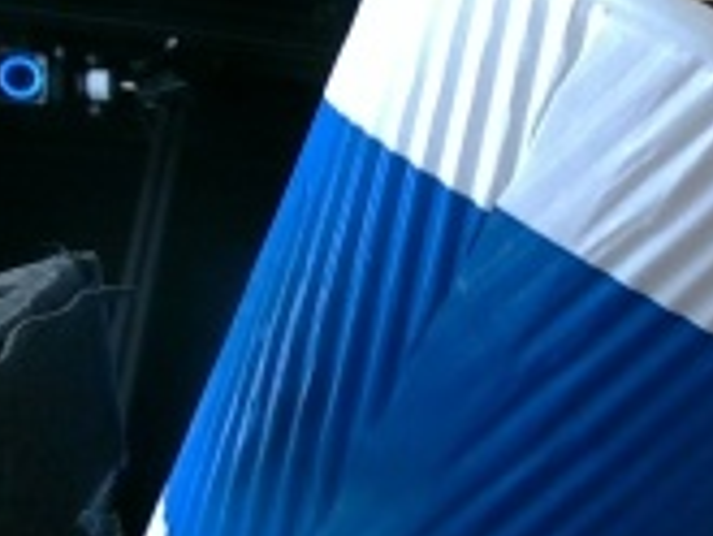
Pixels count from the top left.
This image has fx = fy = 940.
How far back from the lens is the point at [343, 347] (cm)? Roughly is fine. Format: JSON
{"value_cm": 8}
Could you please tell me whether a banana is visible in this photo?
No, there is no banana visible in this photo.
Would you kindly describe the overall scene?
A ridged surface with a white part above a blue part fills much of the right side of the view. The left side is very dark, with a small glowing ring and a bright spot near the top and a dim, pale-edged shape lower down.
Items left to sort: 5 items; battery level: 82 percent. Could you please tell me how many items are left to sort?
There are 5 items left to sort.
Which of the point at [244, 205] and the spot @ [537, 343] is at the front, depth-wise? Format: JSON
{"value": "spot @ [537, 343]"}
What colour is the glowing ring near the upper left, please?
The glowing ring is blue.
